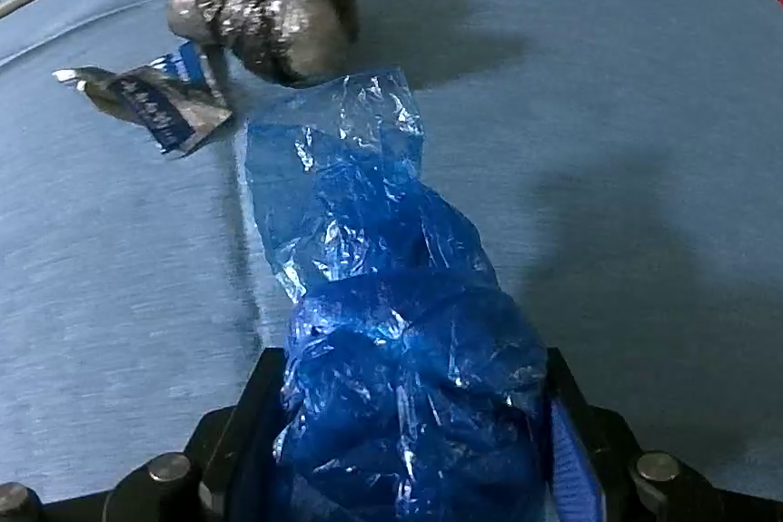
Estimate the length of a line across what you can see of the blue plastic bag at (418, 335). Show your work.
Real size ≈ 4.8 cm
Edge pixels: (286, 339), (535, 332)
Size in pixels = √((535 − 286)² + (339 − 332)²) = 249 px
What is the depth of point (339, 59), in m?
0.247
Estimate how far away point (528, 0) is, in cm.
32.0
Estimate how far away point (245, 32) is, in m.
0.243
